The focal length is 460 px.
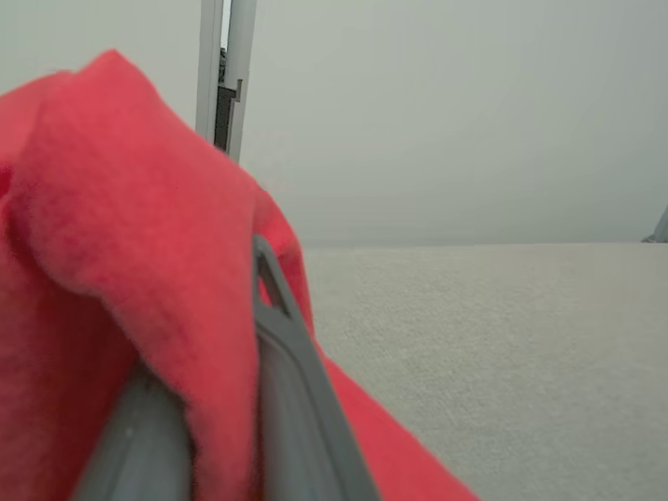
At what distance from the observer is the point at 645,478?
0.311 meters

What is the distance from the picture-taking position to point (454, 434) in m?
0.314

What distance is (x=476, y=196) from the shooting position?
3.177 feet

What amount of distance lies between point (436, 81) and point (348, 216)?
0.270m

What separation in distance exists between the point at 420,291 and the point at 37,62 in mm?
550

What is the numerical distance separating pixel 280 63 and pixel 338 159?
7.71 inches

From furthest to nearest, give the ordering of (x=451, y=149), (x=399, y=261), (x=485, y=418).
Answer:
(x=451, y=149) > (x=399, y=261) > (x=485, y=418)

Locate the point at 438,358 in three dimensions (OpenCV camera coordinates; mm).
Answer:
(77, 82, 377)

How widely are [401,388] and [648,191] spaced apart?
1086 millimetres

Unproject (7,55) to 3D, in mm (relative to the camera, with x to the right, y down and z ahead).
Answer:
(-419, -254, 504)

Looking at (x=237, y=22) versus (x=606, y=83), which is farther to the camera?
(x=606, y=83)

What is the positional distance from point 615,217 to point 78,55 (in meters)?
1.167

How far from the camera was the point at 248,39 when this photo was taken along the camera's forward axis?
634 millimetres

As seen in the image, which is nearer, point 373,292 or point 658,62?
point 373,292

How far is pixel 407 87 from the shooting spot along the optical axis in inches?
30.70

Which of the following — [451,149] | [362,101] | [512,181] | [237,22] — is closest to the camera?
[237,22]

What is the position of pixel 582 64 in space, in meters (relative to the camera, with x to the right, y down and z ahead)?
(0.444, -0.337, 0.908)

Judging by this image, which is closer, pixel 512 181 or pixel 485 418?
pixel 485 418

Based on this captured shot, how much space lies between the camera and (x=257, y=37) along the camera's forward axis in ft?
2.091

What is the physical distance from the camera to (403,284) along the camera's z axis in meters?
0.475

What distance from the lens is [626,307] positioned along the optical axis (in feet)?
1.627

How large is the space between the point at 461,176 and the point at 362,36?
1.133 feet

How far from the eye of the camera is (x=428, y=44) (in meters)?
0.757
